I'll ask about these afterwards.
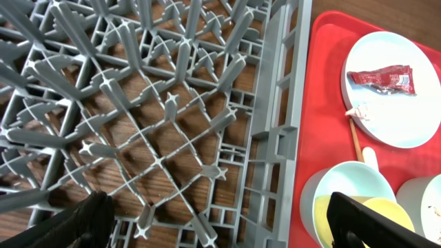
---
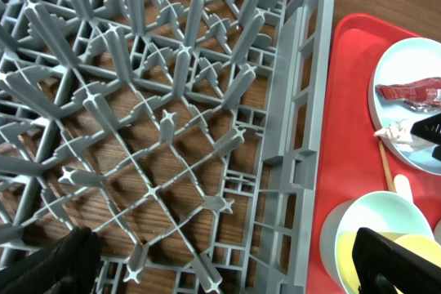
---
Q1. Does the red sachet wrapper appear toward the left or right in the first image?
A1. right

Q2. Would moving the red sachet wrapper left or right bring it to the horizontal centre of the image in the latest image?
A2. left

